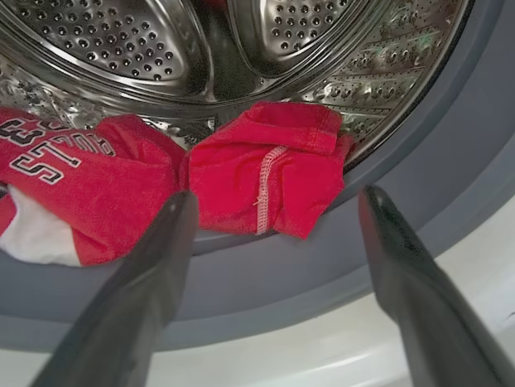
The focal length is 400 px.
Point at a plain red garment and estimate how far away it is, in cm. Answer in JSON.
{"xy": [267, 163], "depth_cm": 22.9}
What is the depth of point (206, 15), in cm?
43.3
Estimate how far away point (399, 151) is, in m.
0.21
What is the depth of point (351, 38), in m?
0.46
